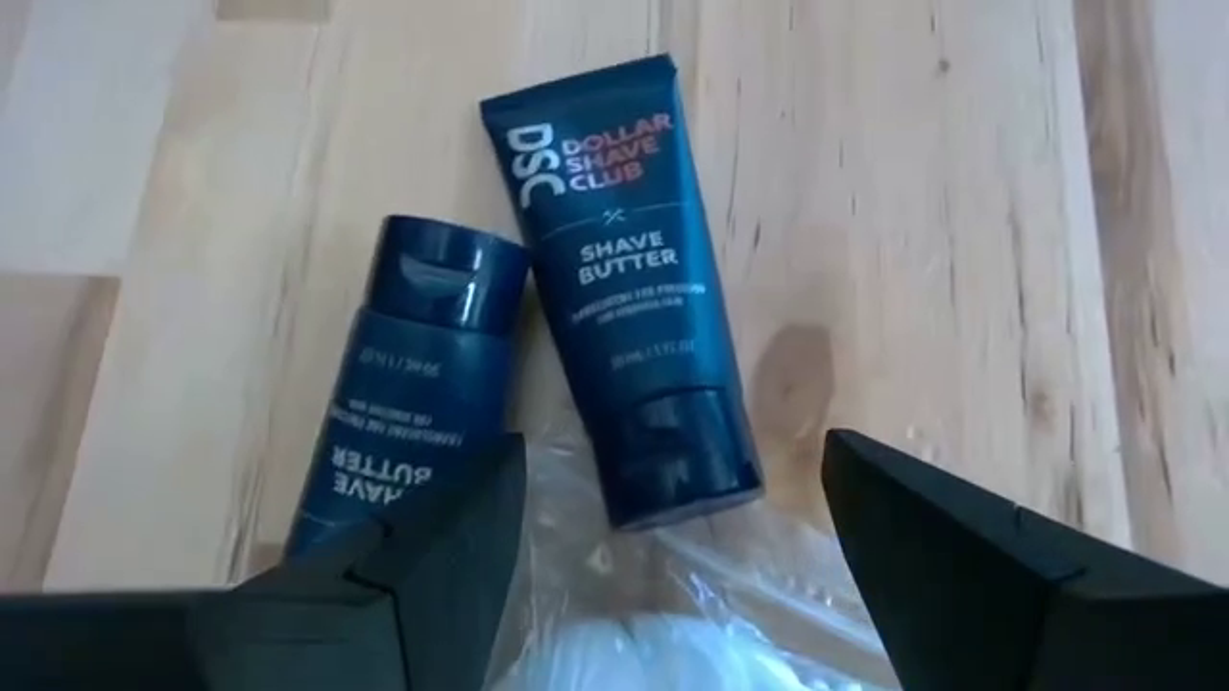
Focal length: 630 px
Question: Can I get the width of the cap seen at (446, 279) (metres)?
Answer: 0.018 meters

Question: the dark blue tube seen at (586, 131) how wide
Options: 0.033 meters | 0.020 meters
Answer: 0.033 meters

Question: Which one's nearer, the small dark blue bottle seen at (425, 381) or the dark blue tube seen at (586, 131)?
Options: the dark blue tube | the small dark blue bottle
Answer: the small dark blue bottle

